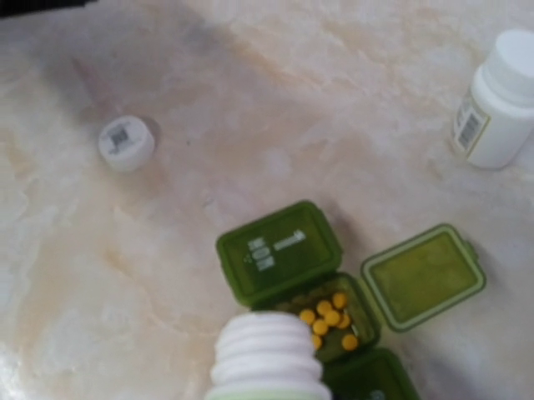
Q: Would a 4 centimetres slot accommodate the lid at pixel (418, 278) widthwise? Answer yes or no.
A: Yes.
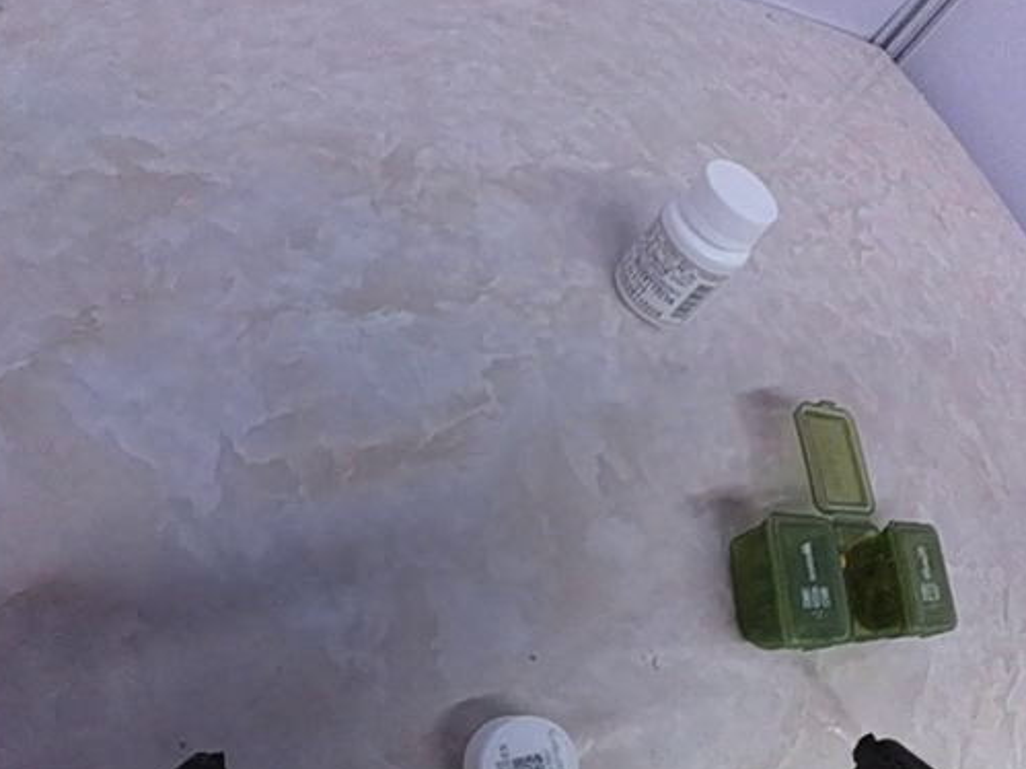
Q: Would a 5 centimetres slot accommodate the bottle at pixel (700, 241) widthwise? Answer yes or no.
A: Yes.
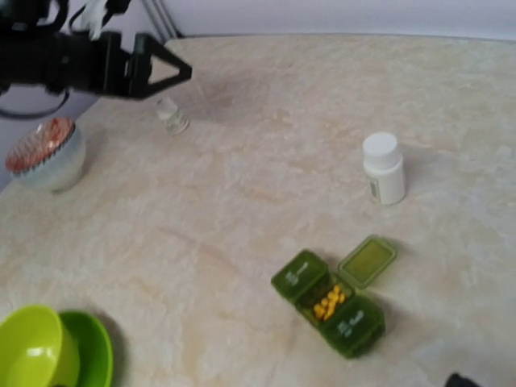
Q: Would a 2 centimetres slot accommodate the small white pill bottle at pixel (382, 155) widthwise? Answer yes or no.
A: No.
